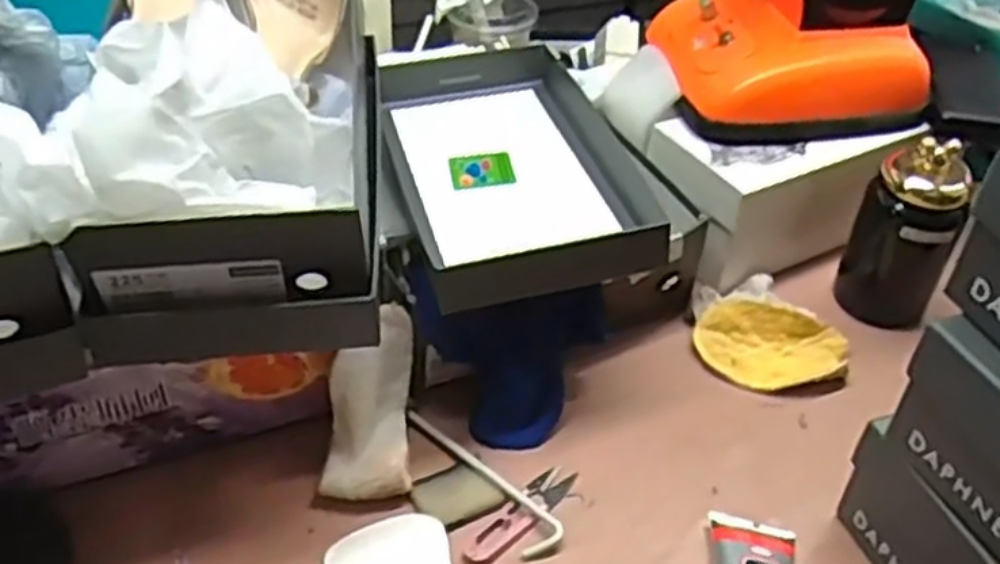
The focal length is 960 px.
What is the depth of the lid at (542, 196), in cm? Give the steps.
Endpoints: (403, 214), (638, 168)
True size ~ 19.3 cm
Size in the image = sqrt((638 - 403)**2 + (214 - 168)**2) = 239 px
Depth = focal length * true size / size in the image = 960 * 19.3 / 239 = 77.5 cm
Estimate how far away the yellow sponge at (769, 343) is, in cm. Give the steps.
Endpoints: (693, 327), (847, 365)
True size ~ 12.6 cm
Size in the image = sqrt((847 - 693)**2 + (365 - 327)**2) = 159 px
Depth = focal length * true size / size in the image = 960 * 12.6 / 159 = 76.1 cm
